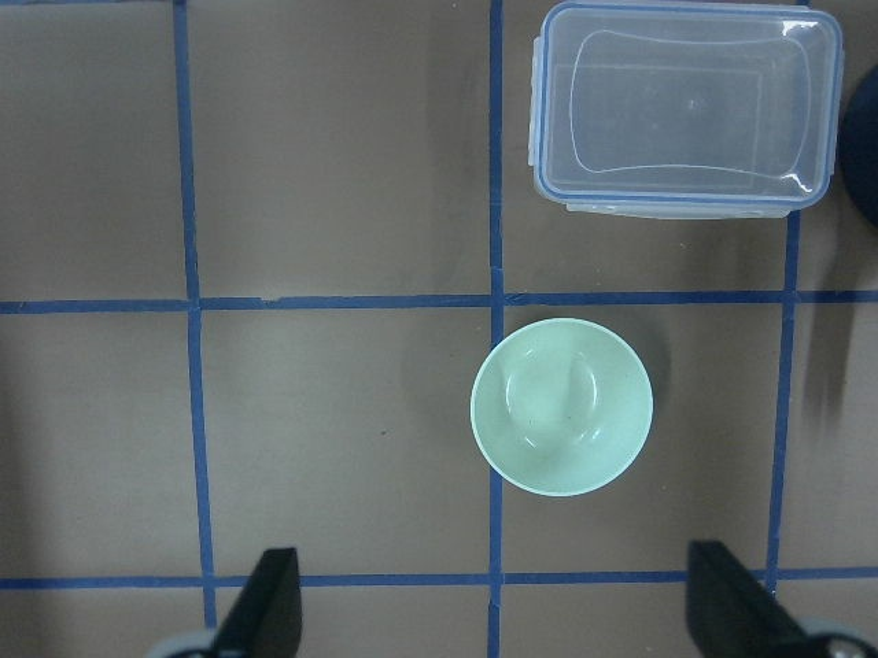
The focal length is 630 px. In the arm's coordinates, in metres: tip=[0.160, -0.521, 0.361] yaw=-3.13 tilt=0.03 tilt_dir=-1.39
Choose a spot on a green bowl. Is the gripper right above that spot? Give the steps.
Green bowl: at (563, 394)
Where the gripper would land: (461, 373)
Gap right in the image ≈ 0.083 m
Gap up in the image ≈ -0.019 m
Image right, in the arm's axes = (cos(yaw), sin(yaw)) = (cos(-3.13), sin(-3.13)) = (-1.000, -0.012)
Image up, in the arm's axes = (-sin(yaw), cos(yaw)) = (0.012, -1.000)
Move = gap right × image right + gap up × image up = 0.083 × (-1.000, -0.012) + (-0.019) × (0.012, -1.000) = (-0.083, 0.018) m
Target = tip + move = (0.160, -0.521) + (-0.083, 0.018) = (0.077, -0.503) m
Length of the move = √((-0.083)² + 0.018²) = 0.085 m
Lined up (within 0.02 m)? 0.085 ≥ 0.02, so no
